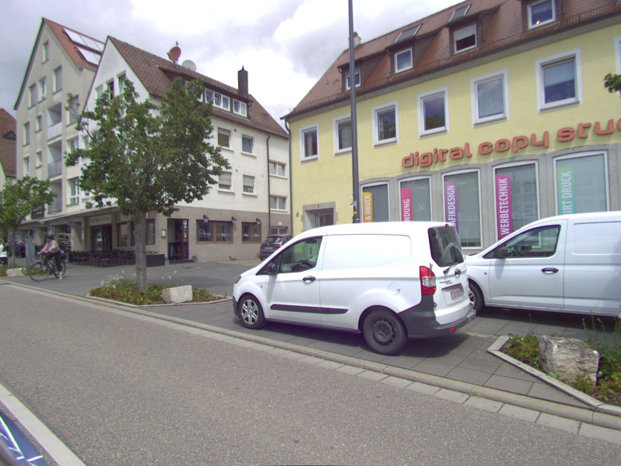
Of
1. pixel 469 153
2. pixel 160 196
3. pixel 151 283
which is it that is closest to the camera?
pixel 160 196

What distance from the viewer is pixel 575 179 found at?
38.9 feet

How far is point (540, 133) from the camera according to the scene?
12433 mm

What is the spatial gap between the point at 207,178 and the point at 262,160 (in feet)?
54.2

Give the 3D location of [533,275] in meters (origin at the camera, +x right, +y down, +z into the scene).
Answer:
(3.64, 0.68, 6.32)

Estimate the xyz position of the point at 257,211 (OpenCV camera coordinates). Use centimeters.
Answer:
(-358, -142, 2628)

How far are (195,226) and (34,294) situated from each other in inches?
441

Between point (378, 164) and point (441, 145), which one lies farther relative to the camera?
point (378, 164)

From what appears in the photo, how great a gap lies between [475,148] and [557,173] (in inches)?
106

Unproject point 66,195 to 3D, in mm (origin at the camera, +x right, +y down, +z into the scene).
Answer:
(-17082, -2565, 27170)

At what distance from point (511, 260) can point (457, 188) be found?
8106mm

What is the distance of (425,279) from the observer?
15.5 ft

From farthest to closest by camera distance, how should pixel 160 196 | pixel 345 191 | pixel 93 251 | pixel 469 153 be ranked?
pixel 93 251 → pixel 345 191 → pixel 469 153 → pixel 160 196

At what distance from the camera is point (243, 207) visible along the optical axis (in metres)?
25.2

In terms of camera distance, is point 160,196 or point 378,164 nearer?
point 160,196

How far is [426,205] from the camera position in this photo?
48.8ft

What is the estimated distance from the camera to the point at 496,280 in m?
6.67

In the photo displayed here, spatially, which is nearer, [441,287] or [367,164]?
[441,287]

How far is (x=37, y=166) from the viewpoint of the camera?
30.5m

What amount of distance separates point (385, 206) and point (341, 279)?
36.6 ft

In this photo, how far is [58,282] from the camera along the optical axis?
14.4 m

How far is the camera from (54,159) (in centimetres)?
2950

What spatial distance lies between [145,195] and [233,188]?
14382 millimetres
